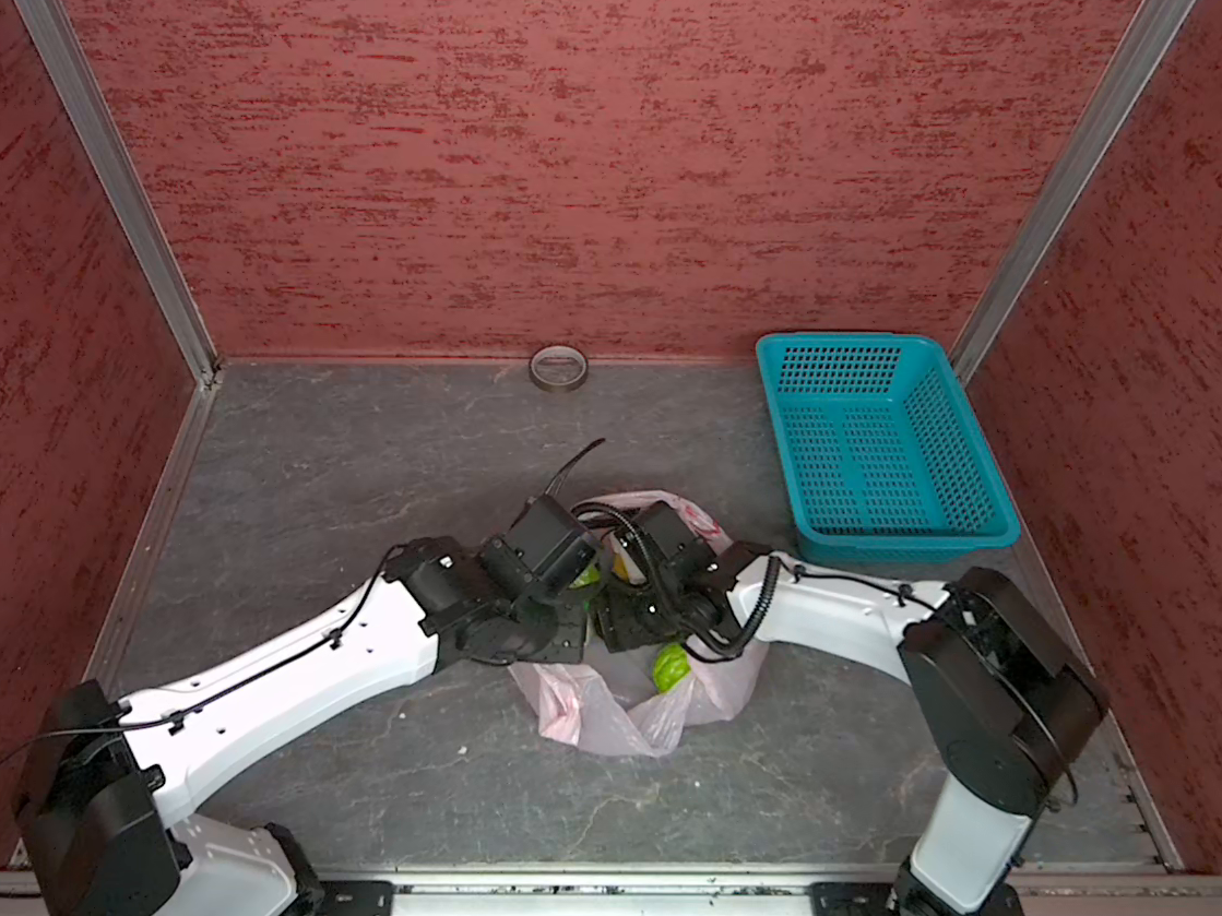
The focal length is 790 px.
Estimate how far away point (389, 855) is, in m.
0.795
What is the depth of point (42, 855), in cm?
43.8
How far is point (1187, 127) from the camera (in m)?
0.846
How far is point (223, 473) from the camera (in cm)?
110.5
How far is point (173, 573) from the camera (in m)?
1.008
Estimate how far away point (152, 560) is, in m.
1.041
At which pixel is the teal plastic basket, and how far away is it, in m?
(886, 456), 1.130 m
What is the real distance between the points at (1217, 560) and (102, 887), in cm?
99.6
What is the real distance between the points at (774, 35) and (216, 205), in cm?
73.3
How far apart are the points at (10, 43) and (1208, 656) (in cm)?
139.4
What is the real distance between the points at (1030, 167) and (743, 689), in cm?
77.1
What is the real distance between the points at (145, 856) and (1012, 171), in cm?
116.9
